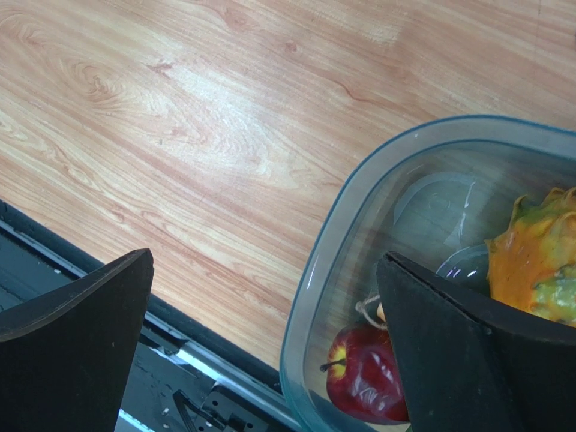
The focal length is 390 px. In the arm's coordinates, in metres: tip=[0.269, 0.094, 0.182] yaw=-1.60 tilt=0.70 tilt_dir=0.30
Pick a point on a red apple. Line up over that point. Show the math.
Red apple: at (365, 390)
Going straight down, the gripper lands at: (321, 190)
Gap right in the image ~ 0.043 m
Gap up in the image ~ -0.123 m
Image right, in the arm's axes = (cos(yaw), sin(yaw)) = (cos(-1.60), sin(-1.60)) = (-0.029, -1.000)
Image up, in the arm's axes = (-sin(yaw), cos(yaw)) = (1.000, -0.029)
Move = gap right * image right + gap up * image up = 0.043 * (-0.029, -1.000) + (-0.123) * (1.000, -0.029) = (-0.124, -0.039) m
Goal = tip + move = (0.269, 0.094) + (-0.124, -0.039) = (0.145, 0.055) m
Length of the move = sqrt((-0.124)**2 + (-0.039)**2) = 0.130 m
Already lined up (within 0.02 m)? 0.130 >= 0.02, so no
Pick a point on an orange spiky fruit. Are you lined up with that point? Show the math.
Orange spiky fruit: at (570, 254)
Going straight down, the gripper lands at: (321, 190)
Gap right in the image ~ 0.132 m
Gap up in the image ~ -0.010 m
Image right, in the arm's axes = (cos(yaw), sin(yaw)) = (cos(-1.60), sin(-1.60)) = (-0.029, -1.000)
Image up, in the arm's axes = (-sin(yaw), cos(yaw)) = (1.000, -0.029)
Move = gap right * image right + gap up * image up = 0.132 * (-0.029, -1.000) + (-0.010) * (1.000, -0.029) = (-0.014, -0.132) m
Goal = tip + move = (0.269, 0.094) + (-0.014, -0.132) = (0.255, -0.038) m
Length of the move = sqrt((-0.014)**2 + (-0.132)**2) = 0.133 m
Lined up (within 0.02 m)? 0.133 >= 0.02, so no
